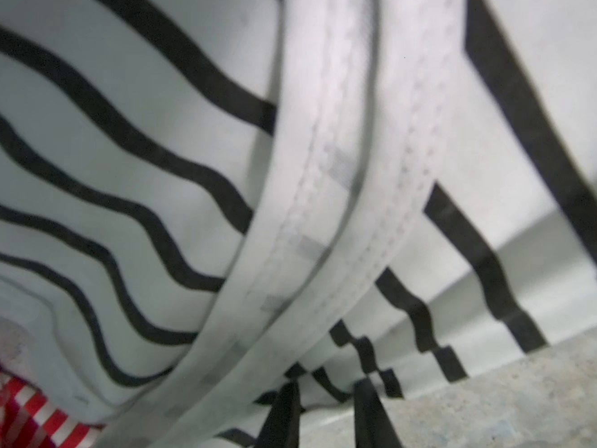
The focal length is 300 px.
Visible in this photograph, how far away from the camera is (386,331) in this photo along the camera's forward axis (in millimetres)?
77

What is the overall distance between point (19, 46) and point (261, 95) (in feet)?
0.145

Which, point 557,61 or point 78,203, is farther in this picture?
point 78,203

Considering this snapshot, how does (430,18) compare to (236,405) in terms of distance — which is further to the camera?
(236,405)

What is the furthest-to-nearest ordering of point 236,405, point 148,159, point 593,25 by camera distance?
point 236,405
point 148,159
point 593,25

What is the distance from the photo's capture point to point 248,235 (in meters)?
0.067

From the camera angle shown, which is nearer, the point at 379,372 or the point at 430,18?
the point at 430,18

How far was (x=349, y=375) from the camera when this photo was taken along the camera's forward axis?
8.6 centimetres

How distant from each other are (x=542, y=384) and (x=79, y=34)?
0.445 feet

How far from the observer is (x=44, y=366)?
0.356 feet

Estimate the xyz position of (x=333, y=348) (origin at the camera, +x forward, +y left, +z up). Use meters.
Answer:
(0.083, -0.010, -0.032)

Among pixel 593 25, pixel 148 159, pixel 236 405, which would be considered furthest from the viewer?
pixel 236 405

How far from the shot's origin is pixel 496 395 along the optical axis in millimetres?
90

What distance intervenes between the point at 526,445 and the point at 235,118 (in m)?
0.136

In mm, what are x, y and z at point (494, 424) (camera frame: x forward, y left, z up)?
(97, -65, -62)

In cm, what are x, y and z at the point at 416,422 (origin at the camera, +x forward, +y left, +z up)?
(10.4, -4.1, -6.4)

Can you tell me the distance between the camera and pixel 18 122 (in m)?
0.065

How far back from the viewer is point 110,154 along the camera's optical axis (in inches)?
2.58

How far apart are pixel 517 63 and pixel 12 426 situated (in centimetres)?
17.4

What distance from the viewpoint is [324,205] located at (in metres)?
0.062

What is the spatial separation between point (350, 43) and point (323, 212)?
0.097 feet

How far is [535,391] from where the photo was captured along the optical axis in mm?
87

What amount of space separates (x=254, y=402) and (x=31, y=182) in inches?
3.19
